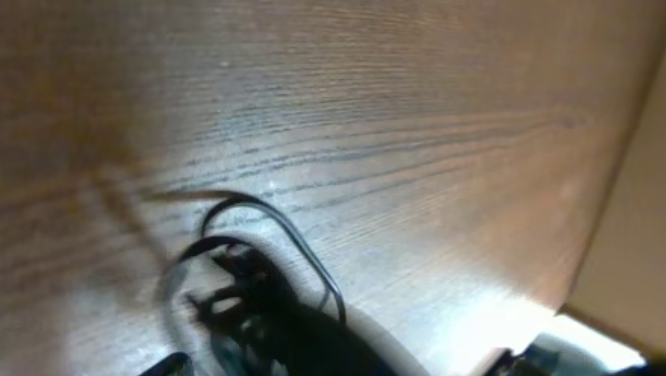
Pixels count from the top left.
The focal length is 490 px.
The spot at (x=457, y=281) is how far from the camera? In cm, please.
38.7 centimetres.

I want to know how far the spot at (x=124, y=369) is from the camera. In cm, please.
It's about 16.9 centimetres away.

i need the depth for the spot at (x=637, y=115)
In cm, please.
Depth: 74.1 centimetres.

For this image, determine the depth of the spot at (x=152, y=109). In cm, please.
Approximately 14.4 centimetres.

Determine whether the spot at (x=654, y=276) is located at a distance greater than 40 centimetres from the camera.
yes

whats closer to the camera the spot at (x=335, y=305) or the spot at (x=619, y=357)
That would be the spot at (x=335, y=305).

